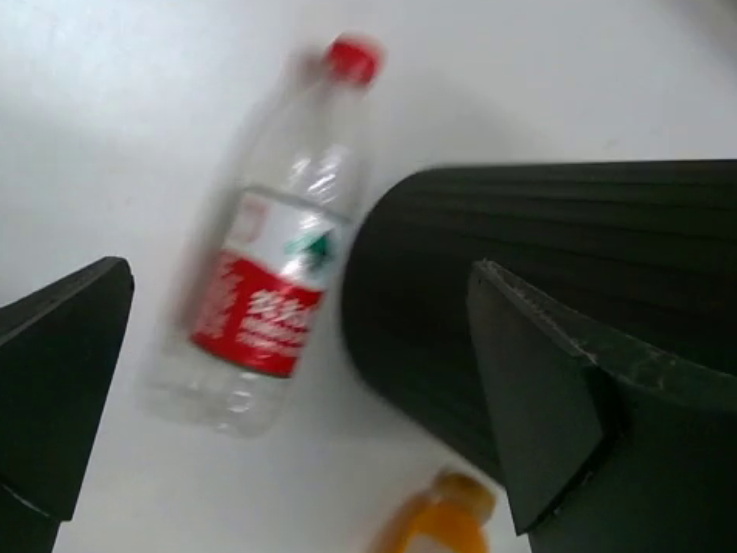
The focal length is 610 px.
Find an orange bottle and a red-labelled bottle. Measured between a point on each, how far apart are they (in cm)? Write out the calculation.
Orange bottle: pixel (438, 532), depth: about 43.5 cm
Red-labelled bottle: pixel (238, 329), depth: about 30.5 cm
Difference across the image: about 21.5 cm
Depth difference = 43.5 - 30.5 = 13.0 cm
Total distance = sqrt(difference across the image^2 + depth difference^2) = sqrt(21.5^2 + 13.0^2) = 25.1 cm
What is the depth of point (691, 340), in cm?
20.7
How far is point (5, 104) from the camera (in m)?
0.289
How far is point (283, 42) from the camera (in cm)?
36.5
